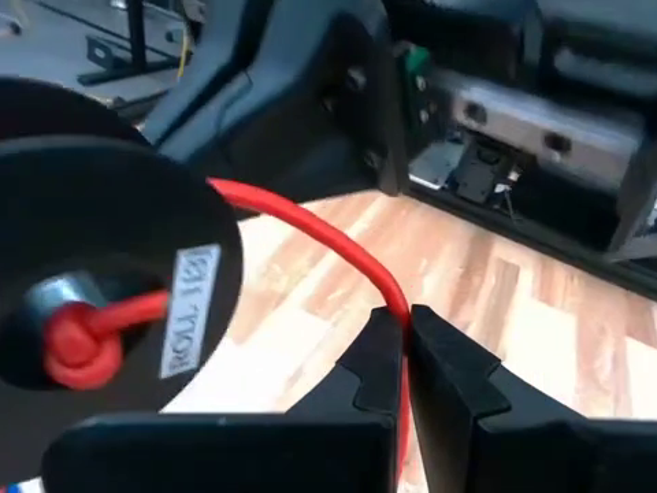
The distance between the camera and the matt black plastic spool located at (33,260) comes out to 7 cm.
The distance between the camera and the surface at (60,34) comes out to 313 cm.
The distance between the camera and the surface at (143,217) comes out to 7 cm.
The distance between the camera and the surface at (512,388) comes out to 6 cm.
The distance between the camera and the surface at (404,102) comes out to 11 cm.
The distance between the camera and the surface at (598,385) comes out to 32 cm.
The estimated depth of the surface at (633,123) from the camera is 8 cm.
